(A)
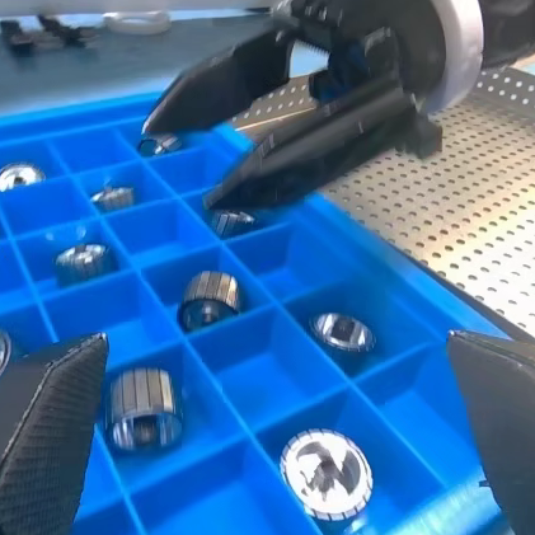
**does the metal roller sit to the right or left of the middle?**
left

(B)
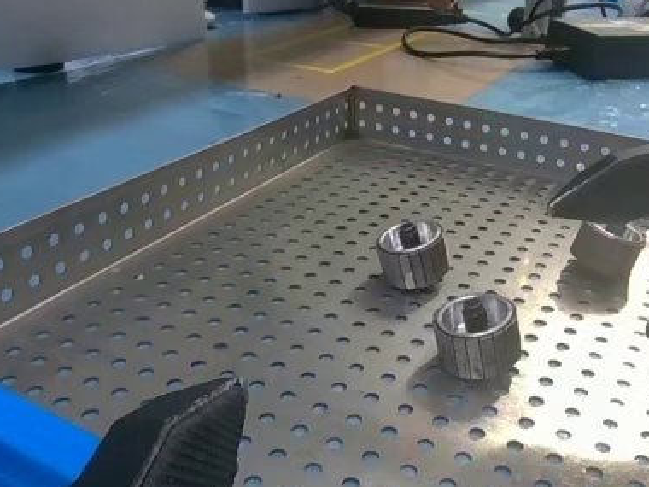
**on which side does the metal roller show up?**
right

